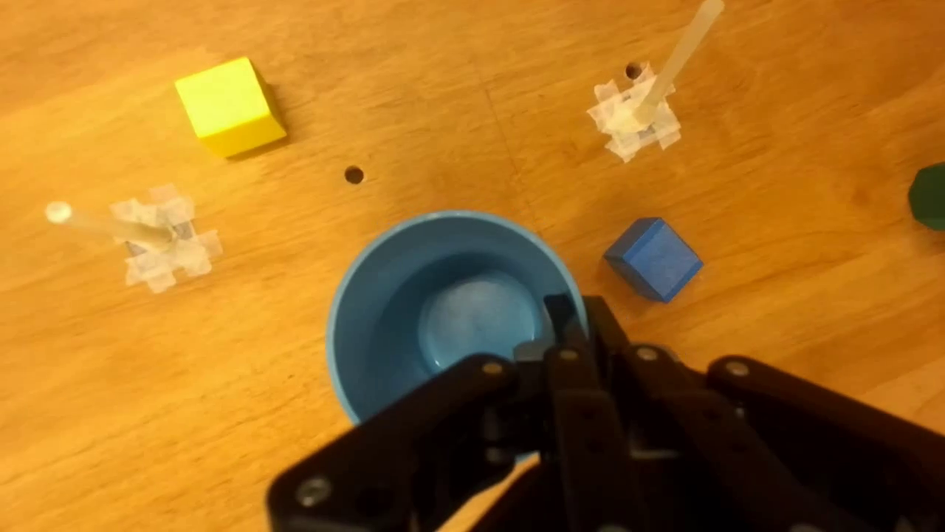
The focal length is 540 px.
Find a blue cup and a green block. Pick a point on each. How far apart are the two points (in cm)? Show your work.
Blue cup: pixel (447, 281), depth ≈ 21.4 cm
Green block: pixel (923, 189), depth ≈ 30.6 cm
Difference across the image ≈ 26.9 cm
Depth difference = 30.6 - 21.4 = 9.2 cm
Straight-line distance = sqrt(difference across the image^2 + depth difference^2) = sqrt(26.9^2 + 9.2^2) = 28.4 cm
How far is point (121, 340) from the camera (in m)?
0.270
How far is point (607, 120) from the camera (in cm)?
29.1
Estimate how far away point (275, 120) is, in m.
0.252
